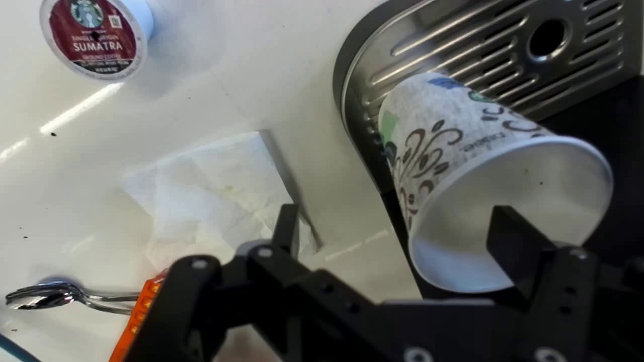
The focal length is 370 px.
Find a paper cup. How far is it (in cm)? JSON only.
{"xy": [475, 159], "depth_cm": 14.4}
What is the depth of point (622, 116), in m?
0.250
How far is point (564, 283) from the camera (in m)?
0.096
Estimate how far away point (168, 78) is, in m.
0.255
